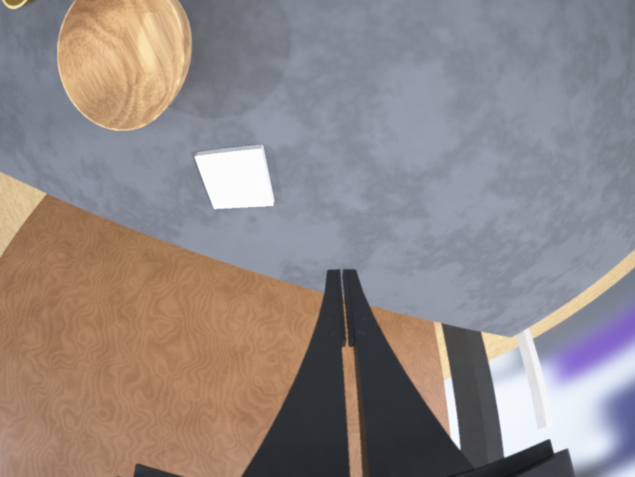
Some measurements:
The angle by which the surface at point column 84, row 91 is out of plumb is 16 degrees.
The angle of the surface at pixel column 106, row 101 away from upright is 28 degrees.
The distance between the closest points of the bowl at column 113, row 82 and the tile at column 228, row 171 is 5.6 centimeters.
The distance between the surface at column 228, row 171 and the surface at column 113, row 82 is 12.2 centimeters.
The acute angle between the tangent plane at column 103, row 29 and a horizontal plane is 44 degrees.
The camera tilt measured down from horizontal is 43 degrees.
